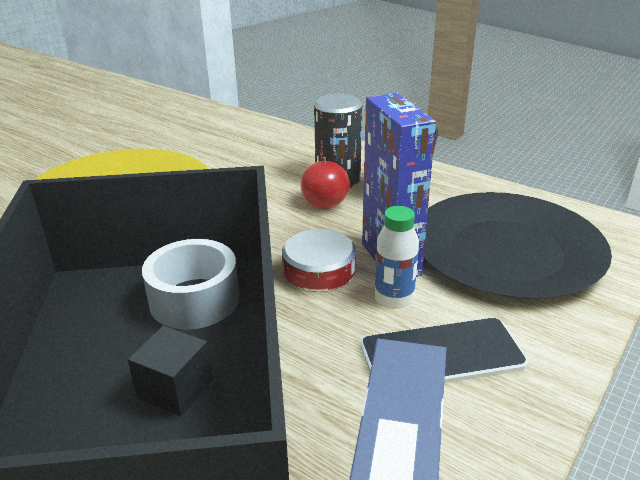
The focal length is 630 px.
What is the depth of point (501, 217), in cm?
82.3
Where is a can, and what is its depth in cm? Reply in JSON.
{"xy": [339, 132], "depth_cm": 85.1}
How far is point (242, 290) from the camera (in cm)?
70.6
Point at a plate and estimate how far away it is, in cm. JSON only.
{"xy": [515, 245], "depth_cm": 77.1}
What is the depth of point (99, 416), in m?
0.56
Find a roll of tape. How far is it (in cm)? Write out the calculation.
Location: (192, 299)
Edge pixels: (146, 289), (237, 279)
Size in pixels = sqrt((237 - 146)^2 + (289 - 279)^2) = 92 px
Physical size: about 9.3 cm
Depth = focal length * physical size / size in pixels = 630 * 9.3 / 92 = 63.7 cm
